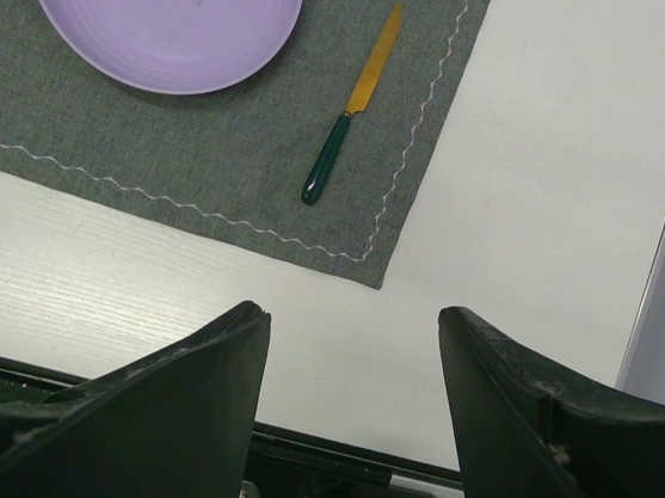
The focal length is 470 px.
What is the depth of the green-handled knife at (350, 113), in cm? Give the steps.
Actual size ≈ 18.9 cm
Edges: (305, 203), (400, 16)
Apparent size = sqrt((400 - 305)^2 + (203 - 16)^2) = 210 px
Depth = focal length * actual size / apparent size = 470 * 18.9 / 210 = 42.3 cm
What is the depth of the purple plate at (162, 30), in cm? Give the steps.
Actual size ≈ 16.9 cm
Edges: (59, 32), (289, 32)
Apparent size = 289 - 59 = 230 px
Depth = focal length * actual size / apparent size = 470 * 16.9 / 230 = 34.5 cm
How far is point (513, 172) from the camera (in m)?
0.443
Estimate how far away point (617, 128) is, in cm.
46.6
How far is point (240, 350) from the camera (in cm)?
11.7
